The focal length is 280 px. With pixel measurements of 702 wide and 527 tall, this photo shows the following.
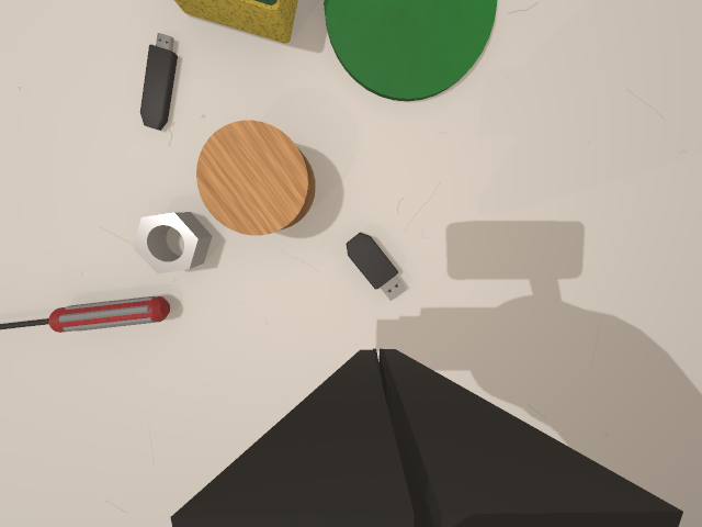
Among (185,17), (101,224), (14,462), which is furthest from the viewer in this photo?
(14,462)

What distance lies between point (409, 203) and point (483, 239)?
2.05 inches

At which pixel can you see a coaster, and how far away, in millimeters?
[408,43], 151 millimeters

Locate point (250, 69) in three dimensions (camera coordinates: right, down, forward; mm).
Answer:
(-56, -107, 156)

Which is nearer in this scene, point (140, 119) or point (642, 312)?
point (140, 119)

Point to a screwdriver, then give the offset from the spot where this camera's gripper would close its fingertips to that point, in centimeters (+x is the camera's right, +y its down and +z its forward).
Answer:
[102, 315], offset (-15.6, -0.4, 6.2)

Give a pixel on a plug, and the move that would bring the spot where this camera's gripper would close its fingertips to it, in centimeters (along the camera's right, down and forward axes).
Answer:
[374,265], offset (0.4, -3.4, 6.5)

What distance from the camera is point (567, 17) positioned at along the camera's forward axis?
0.501ft

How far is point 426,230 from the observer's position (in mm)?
174

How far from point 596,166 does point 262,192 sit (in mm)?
194

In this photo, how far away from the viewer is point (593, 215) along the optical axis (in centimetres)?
17.4

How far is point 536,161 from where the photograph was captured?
6.58 inches

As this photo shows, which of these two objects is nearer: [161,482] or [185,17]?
[185,17]

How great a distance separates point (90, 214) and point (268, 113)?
0.407ft

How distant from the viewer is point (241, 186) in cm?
13.6

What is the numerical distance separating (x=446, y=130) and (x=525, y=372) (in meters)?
0.169

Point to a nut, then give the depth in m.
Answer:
(158, 245), 0.166 m

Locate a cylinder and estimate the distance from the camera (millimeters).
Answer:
[255,178], 135 millimeters

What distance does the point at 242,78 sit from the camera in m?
0.156

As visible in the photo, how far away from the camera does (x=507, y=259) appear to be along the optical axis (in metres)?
0.179

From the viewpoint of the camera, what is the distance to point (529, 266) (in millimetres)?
180

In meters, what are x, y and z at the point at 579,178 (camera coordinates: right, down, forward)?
(0.138, -0.051, 0.169)
